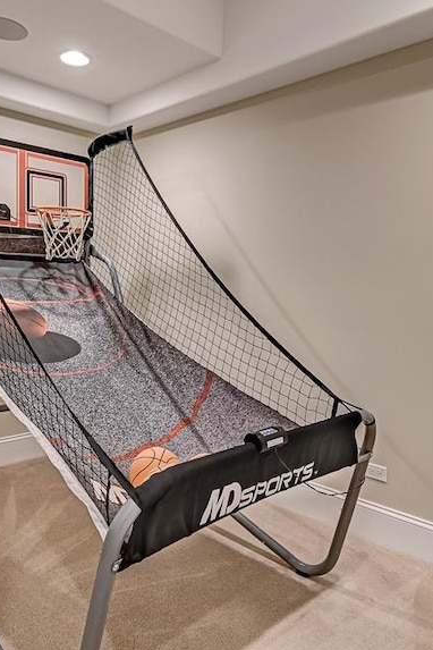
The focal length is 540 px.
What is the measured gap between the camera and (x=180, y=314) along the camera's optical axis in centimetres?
353

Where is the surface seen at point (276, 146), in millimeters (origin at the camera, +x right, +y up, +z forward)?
(337, 1015, 3034)

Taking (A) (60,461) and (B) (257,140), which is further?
(B) (257,140)

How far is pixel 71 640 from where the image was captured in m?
1.88

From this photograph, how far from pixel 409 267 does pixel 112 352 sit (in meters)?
1.44

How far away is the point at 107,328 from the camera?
102 inches

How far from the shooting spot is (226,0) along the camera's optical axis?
2.93 metres

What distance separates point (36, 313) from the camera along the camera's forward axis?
7.93 feet

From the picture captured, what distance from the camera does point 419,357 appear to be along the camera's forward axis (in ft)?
8.30

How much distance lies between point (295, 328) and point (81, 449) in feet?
5.42

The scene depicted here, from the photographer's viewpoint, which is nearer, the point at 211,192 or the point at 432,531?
the point at 432,531

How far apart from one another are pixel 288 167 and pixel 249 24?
77cm

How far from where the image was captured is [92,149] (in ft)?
9.47

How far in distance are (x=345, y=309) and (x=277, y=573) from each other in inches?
50.9

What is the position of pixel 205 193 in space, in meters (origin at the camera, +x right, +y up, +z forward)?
(-0.07, 0.85, 3.42)

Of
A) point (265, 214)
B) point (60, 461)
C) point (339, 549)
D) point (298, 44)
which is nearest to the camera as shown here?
point (60, 461)

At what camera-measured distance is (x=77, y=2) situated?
2.40 metres

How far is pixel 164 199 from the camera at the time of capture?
363cm

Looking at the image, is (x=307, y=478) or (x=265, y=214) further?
(x=265, y=214)

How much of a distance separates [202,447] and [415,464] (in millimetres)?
1136

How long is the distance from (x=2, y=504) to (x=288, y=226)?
2190 mm

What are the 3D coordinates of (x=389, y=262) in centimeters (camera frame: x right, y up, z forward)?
(83, 30, 261)

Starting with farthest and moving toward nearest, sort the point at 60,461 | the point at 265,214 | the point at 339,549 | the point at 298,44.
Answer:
1. the point at 265,214
2. the point at 298,44
3. the point at 339,549
4. the point at 60,461
